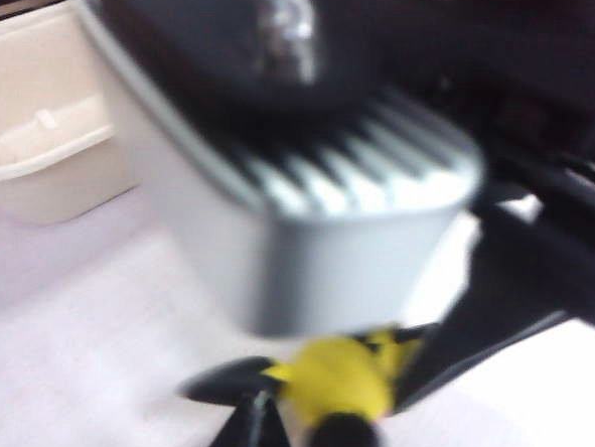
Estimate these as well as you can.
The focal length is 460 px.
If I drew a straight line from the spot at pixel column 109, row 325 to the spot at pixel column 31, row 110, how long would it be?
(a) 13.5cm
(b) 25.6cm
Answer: a
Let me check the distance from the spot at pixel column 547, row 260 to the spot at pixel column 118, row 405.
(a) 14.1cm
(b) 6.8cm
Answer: a
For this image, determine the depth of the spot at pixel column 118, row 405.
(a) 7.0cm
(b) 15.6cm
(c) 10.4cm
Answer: b
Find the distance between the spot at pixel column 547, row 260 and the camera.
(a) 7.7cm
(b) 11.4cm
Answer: a
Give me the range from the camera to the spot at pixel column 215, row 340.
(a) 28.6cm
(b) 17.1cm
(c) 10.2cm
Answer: b
